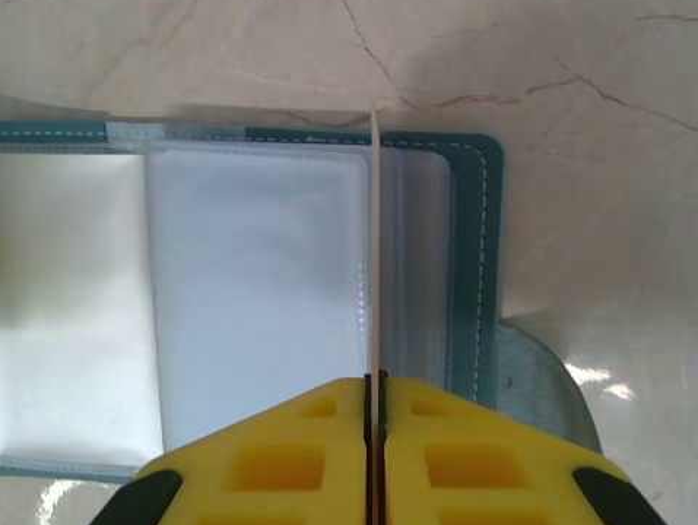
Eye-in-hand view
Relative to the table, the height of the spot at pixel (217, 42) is 0.000 m.
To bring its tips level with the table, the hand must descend 0.042 m.
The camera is 0.123 m above the table.
